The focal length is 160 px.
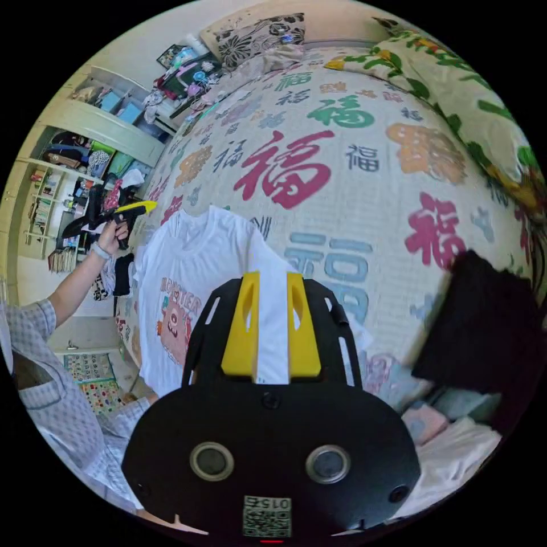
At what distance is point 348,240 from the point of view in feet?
0.64

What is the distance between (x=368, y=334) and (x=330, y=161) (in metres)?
0.26

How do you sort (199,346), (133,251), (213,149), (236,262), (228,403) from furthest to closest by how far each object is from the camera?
(133,251)
(213,149)
(236,262)
(199,346)
(228,403)

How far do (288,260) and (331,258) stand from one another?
0.06 meters

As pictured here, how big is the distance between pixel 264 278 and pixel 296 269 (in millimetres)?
51

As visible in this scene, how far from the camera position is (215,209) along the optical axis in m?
0.28

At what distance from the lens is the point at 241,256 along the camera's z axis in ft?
0.85

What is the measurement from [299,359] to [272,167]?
0.990ft

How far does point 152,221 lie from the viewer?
45.4cm

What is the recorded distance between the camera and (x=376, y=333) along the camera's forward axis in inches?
6.71

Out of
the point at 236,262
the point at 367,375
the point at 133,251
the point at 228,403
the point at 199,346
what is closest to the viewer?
the point at 228,403

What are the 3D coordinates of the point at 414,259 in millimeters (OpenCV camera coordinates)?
(178, -23, 158)

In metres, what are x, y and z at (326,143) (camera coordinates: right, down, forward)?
(0.091, -0.234, 0.216)

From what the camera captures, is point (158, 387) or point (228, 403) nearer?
point (228, 403)

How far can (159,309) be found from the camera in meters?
0.38

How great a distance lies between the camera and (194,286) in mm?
306

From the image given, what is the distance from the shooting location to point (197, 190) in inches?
13.74

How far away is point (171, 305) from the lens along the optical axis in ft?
1.13

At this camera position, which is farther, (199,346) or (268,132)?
(268,132)

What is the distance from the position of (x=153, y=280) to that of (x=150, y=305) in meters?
0.08

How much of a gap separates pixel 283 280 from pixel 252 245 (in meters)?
0.08

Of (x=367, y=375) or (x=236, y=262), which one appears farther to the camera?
(x=236, y=262)

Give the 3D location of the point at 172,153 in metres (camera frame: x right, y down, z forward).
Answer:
(-0.470, -0.567, 0.516)
